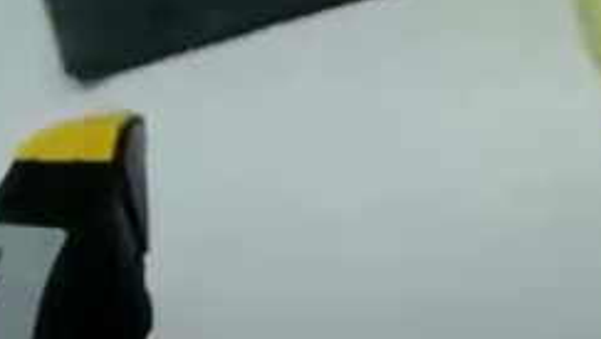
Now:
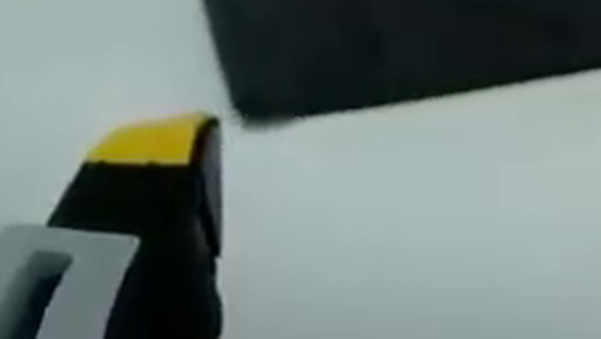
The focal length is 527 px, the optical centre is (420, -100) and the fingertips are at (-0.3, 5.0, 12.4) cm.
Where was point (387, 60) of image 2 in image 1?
[184, 18]
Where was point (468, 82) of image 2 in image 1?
[250, 25]
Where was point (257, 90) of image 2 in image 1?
[86, 61]
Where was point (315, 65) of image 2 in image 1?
[129, 32]
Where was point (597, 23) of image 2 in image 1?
out of view
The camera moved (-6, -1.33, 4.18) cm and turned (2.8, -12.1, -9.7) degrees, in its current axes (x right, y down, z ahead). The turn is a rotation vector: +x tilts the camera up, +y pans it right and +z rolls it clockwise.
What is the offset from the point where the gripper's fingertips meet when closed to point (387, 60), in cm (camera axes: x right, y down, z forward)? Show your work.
Same point in image 1: (184, 18)
Lens distortion: too large to triangulate
Estimated depth: about 21.2 cm
Right of the camera: about -1.4 cm
Down from the camera: about 6.7 cm
From the fingertips = (right, down, depth) - fingertips = (-1.4, 6.7, 21.2) - (-0.3, 5.0, 12.4) = (-1.1, 1.7, 8.8) cm
Between the fingers? no
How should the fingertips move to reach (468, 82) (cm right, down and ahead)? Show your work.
Same point in image 1: (250, 25)
Lens distortion: too large to triangulate
Estimated depth: about 20.7 cm
Right of the camera: about 2.0 cm
Down from the camera: about 7.5 cm
From the fingertips = (right, down, depth) - fingertips = (2.0, 7.5, 20.7) - (-0.3, 5.0, 12.4) = (2.3, 2.5, 8.3) cm
Between the fingers? no
